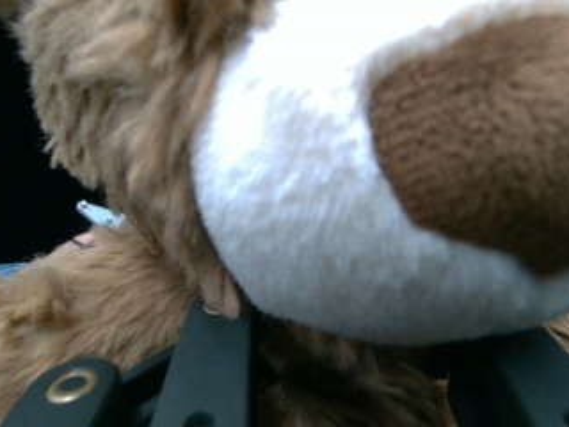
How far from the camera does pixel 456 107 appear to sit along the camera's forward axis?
0.154 ft

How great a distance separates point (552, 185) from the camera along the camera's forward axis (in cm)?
4.4

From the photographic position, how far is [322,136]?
2.01 inches

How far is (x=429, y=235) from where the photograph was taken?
1.98 inches

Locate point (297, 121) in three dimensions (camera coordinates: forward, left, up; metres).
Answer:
(0.052, -0.002, 0.012)

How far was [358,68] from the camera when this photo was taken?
1.96 inches

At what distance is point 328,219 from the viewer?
0.173 feet

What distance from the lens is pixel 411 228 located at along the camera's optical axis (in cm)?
5.1

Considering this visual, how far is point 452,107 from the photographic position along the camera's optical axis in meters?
0.047

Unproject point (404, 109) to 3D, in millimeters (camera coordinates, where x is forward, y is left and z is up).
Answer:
(49, -15, 13)

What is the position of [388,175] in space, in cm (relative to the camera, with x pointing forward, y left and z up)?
(5.0, -1.4, 0.5)

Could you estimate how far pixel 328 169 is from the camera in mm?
51
